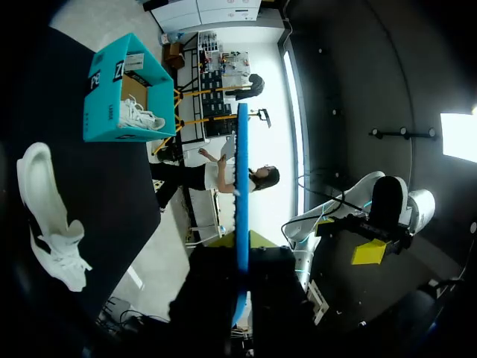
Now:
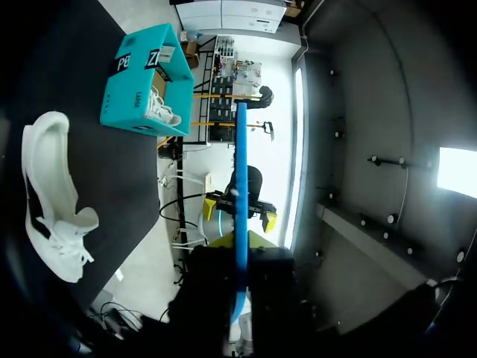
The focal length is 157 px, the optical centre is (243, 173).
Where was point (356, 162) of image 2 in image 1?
[358, 137]
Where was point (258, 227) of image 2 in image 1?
[269, 215]
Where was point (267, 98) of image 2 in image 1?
[258, 86]
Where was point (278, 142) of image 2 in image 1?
[276, 128]
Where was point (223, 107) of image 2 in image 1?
[216, 101]
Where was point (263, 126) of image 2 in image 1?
[258, 114]
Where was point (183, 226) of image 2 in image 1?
[195, 225]
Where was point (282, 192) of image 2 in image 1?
[287, 177]
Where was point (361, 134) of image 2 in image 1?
[358, 109]
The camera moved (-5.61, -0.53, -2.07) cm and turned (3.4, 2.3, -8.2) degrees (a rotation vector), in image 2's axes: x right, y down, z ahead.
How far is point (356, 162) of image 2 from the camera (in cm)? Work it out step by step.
Same point in image 1: (358, 137)
Lens distortion: too large to triangulate
Depth ≈ 238.5 cm
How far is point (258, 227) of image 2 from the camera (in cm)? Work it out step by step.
Same point in image 1: (269, 215)
Lens distortion: small
Corrected for the turn = (269, 215) rotated by (-3.4, -2.3, 8.2) degrees = (256, 228)
Shift in x = 256 − 258 = -2 px, too small to triangulate
Depth ≈ 343.0 cm
